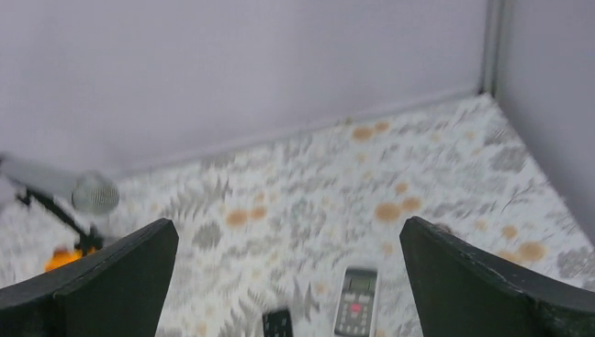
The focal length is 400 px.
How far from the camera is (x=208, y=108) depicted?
0.81 meters

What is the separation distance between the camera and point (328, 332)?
0.52 metres

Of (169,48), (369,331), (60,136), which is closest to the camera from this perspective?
(369,331)

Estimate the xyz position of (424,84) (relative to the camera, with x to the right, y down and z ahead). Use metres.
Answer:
(0.251, -0.167, 0.795)

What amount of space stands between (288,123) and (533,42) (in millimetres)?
454

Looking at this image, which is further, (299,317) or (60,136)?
(60,136)

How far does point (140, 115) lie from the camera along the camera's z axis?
808 millimetres

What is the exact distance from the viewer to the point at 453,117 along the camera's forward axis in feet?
2.46

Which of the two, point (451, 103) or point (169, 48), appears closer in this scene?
point (169, 48)

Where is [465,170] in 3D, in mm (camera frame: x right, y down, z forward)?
(276, 3, 655)

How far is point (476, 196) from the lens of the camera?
2.016ft

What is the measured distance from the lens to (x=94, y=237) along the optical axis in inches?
26.13

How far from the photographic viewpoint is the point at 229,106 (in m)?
0.81

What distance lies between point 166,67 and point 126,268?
27.46 inches

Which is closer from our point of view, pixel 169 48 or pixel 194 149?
pixel 169 48

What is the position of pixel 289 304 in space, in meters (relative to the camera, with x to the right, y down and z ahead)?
(-0.012, 0.195, 0.566)

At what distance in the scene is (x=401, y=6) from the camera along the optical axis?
2.250 feet

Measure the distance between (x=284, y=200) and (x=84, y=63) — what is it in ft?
1.46

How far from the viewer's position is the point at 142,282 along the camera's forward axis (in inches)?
4.54

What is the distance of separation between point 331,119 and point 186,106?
11.65 inches

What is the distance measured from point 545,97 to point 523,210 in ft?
0.59

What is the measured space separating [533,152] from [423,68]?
24.8cm

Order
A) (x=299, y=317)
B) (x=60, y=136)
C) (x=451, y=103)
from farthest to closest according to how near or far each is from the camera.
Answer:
(x=60, y=136) > (x=451, y=103) > (x=299, y=317)
